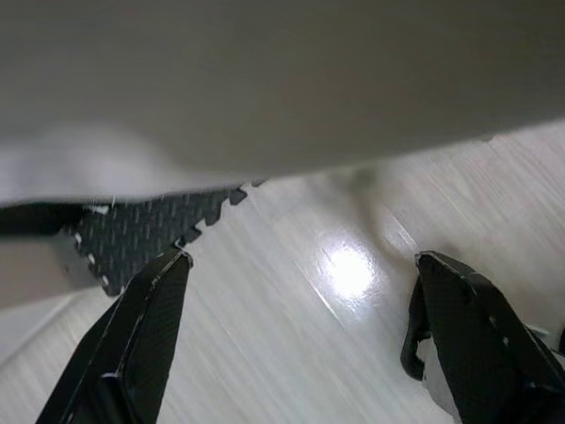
Does the camera see pixel (473, 411) from a shorter distance than pixel (324, 368)? True or false?
true
camera to pixel (313, 376) distance pls
Round it. Reply in plain English.
The depth is 69 cm.
which one is more distant pixel (275, 273) or pixel (89, 344)
Reply in plain English.
Looks like pixel (275, 273).
How far apart are pixel (324, 368) and pixel (188, 398) in real space, point to point? Round it. Reply in plain English.
~27 cm
i need the depth for pixel (188, 398)
Round it. Reply in plain English.
Looks like 73 cm.
Can you tell if pixel (290, 220) is more than 40 cm away from the camera? True or false?
true
need distance pixel (290, 220) to pixel (473, 411)
Round it. Reply in plain English.
I'd say 63 cm.
